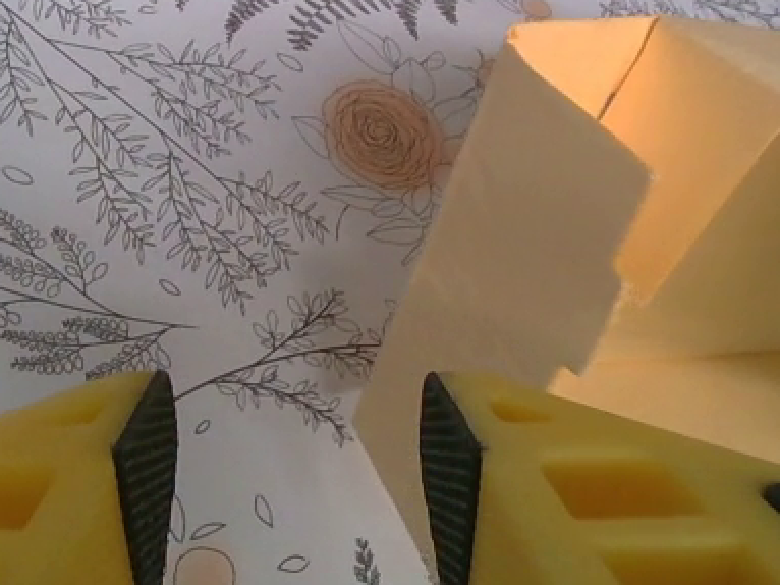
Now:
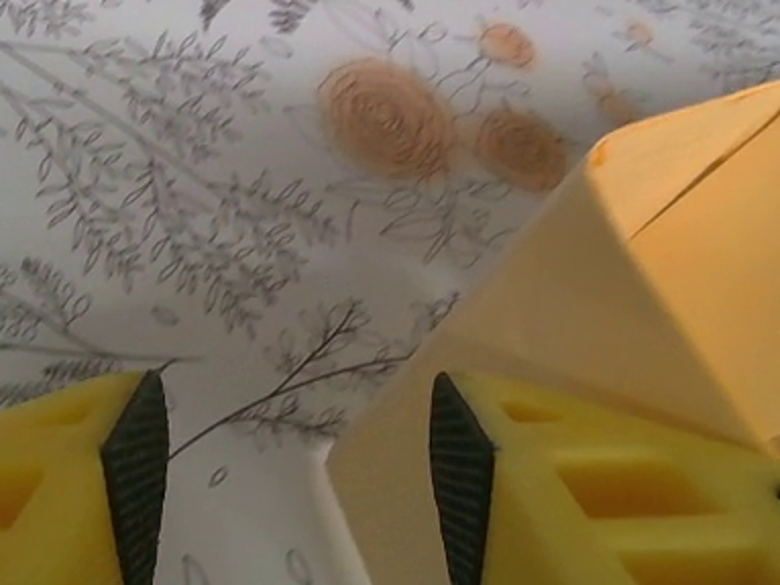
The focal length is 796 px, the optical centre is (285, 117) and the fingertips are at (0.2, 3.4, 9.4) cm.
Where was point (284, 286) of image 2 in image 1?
[275, 272]
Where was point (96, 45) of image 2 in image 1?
[131, 48]
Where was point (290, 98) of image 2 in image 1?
[297, 109]
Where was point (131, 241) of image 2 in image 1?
[146, 221]
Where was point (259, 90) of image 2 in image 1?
[271, 100]
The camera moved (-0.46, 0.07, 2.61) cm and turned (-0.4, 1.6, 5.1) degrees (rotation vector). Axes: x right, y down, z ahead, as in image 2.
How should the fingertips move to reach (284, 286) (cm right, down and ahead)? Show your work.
Match in image 1: (275, 272)
Lens distortion: small
Without the rotation = (275, 272) rotated by (0.4, -1.6, -5.1) degrees = (266, 268)
Parallax in x = 266 - 284 = -18 px
Pixels from centre = 266 - 285 = -19 px
Depth = (focal length · move right - pixels from centre · move ahead) / parallax = (796 · (-0.46) - (-19) · 2.61) / (-18) = (-366.16 - (-49.59)) / (-18) = -316.57 / (-18) = 17.6 cm
Right of the camera = (x - centre x) · depth / focal length = (284 - 285) · 17.6 / 796 = 0.0 cm
Down from the camera = (y - centre y) · depth / focal length = (286 - 117) · 17.6 / 796 = 3.7 cm
From the fingertips = (right, down, depth) - fingertips = (0.0, 3.7, 17.6) - (0.2, 3.4, 9.4) = (-0.2, 0.3, 8.2) cm
Between the fingers? no
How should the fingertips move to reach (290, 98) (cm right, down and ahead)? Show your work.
Match in image 1: (297, 109)
Lens distortion: small
Without the rotation = (297, 109) rotated by (0.4, -1.6, -5.1) degrees = (274, 103)
Parallax in x = 274 - 290 = -16 px
Pixels from centre = 274 - 285 = -11 px
Depth = (focal length · move right - pixels from centre · move ahead) / parallax = (796 · (-0.46) - (-11) · 2.61) / (-16) = (-366.16 - (-28.71)) / (-16) = -337.45 / (-16) = 21.1 cm
Right of the camera = (x - centre x) · depth / focal length = (290 - 285) · 21.1 / 796 = 0.1 cm
Down from the camera = (y - centre y) · depth / focal length = (98 - 117) · 21.1 / 796 = -0.5 cm
From the fingertips = (right, down, depth) - fingertips = (0.1, -0.5, 21.1) - (0.2, 3.4, 9.4) = (-0.1, -3.9, 11.7) cm
Between the fingers? no
